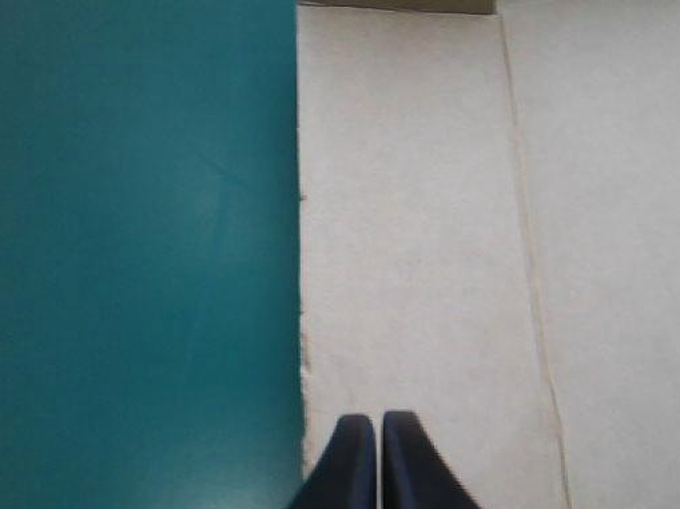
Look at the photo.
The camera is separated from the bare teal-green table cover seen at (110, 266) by 32cm.
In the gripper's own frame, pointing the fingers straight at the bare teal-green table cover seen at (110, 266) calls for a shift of 12cm to the left and 3cm down.
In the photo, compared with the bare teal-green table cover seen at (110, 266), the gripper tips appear lower.
